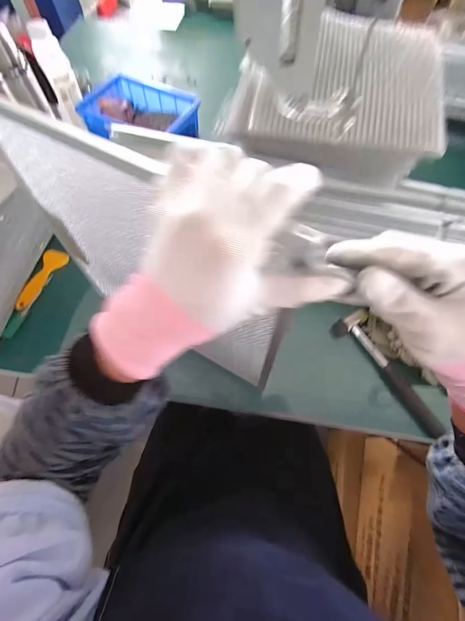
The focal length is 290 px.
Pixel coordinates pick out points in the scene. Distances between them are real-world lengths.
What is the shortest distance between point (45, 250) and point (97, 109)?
383 millimetres

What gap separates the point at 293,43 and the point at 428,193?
430mm

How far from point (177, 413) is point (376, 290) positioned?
43.0 cm

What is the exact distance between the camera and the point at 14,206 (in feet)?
1.520

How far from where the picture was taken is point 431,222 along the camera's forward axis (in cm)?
53.0

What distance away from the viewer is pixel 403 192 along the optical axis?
54.0cm

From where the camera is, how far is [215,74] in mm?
834

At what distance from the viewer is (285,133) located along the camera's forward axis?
486 mm

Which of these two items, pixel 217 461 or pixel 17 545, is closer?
pixel 17 545

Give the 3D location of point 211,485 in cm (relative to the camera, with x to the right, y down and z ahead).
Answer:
(-3.7, 30.3, 50.0)

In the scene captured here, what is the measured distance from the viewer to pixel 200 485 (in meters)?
0.496

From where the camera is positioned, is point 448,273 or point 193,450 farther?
point 193,450

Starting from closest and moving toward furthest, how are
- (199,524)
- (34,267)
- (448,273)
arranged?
(448,273) < (199,524) < (34,267)

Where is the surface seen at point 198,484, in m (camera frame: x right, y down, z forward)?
(-0.058, 0.297, 0.495)

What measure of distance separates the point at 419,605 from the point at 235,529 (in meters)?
0.363

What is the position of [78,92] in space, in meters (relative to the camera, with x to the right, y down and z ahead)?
(-0.353, -0.500, 0.664)

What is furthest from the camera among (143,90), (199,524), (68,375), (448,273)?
(143,90)

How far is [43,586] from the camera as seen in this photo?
180 millimetres

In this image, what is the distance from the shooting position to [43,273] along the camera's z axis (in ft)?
1.772

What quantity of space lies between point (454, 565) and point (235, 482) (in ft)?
1.063

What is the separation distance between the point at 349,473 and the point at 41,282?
991 mm

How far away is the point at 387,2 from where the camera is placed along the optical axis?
80.7cm
